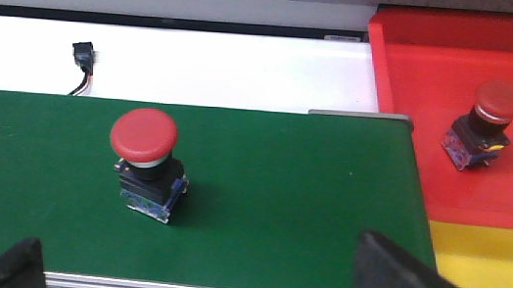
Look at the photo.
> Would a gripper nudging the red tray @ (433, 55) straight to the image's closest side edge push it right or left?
Right
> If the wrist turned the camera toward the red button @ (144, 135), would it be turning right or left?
Left
